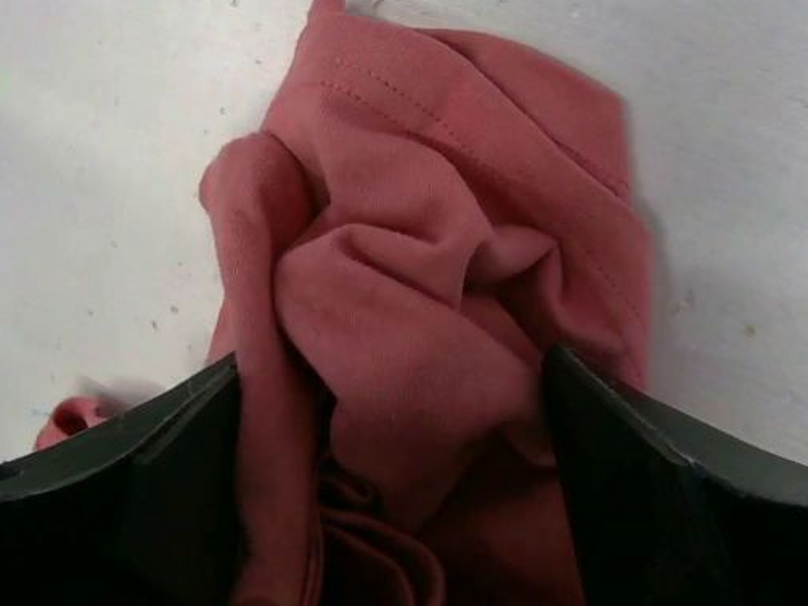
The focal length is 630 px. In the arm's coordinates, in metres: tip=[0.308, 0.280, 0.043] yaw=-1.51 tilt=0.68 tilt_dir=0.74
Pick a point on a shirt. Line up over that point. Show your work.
Shirt: pixel (428, 288)
Spot straight below the gripper: (403, 359)
Offset right in the picture ≈ 0.013 m
Offset up in the picture ≈ 0.025 m
Picture right, in the arm's axes = (cos(yaw), sin(yaw)) = (cos(-1.51), sin(-1.51)) = (0.061, -0.998)
Picture up, in the arm's axes = (-sin(yaw), cos(yaw)) = (0.998, 0.061)
Move = offset right × picture right + offset up × picture up = 0.013 × (0.061, -0.998) + 0.025 × (0.998, 0.061) = (0.026, -0.011) m
Target = tip + move = (0.308, 0.280) + (0.026, -0.011) = (0.334, 0.269) m
Length of the move = √(0.026² + (-0.011)²) = 0.028 m
Lined up before moving (within 0.02 m)? 0.028 ≥ 0.02, so no
